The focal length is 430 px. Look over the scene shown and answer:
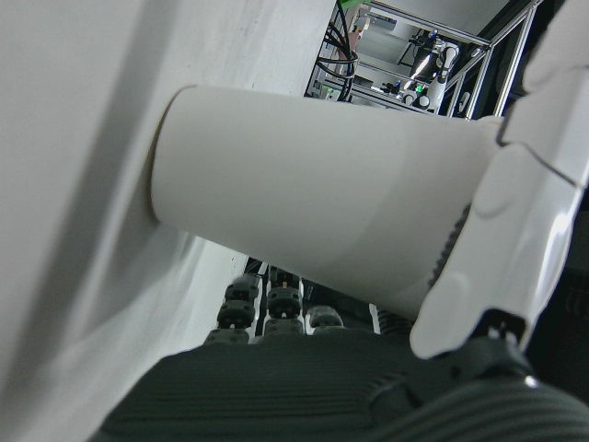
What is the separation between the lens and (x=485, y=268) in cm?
7.7

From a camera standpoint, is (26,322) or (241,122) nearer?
(26,322)

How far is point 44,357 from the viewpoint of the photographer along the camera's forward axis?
0.399 ft

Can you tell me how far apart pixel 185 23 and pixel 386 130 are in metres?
0.073

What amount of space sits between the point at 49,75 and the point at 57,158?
0.020 meters

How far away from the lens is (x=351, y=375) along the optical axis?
84mm

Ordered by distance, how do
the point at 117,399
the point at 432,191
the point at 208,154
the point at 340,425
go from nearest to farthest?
1. the point at 340,425
2. the point at 432,191
3. the point at 208,154
4. the point at 117,399

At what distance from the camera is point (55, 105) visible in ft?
0.293

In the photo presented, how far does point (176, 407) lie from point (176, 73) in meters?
0.109

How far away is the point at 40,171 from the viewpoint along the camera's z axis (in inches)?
3.61

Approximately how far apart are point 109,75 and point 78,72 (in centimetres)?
1.2

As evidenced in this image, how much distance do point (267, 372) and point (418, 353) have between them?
0.099 feet

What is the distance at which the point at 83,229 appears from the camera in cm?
11.9

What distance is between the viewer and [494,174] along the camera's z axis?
0.264ft

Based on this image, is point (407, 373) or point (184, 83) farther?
point (184, 83)

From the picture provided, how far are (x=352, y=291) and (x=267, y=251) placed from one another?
3.2cm

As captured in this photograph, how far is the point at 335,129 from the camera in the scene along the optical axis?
133 millimetres

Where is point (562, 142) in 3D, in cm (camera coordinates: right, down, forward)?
(4.6, -1.4, 7.4)

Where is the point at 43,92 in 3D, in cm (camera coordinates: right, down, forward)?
(-5.0, -2.6, 8.5)

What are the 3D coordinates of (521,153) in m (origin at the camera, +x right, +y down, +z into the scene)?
(0.041, -0.013, 0.078)

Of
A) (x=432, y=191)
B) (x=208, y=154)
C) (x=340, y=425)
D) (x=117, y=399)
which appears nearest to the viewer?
(x=340, y=425)

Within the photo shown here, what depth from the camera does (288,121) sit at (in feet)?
0.453
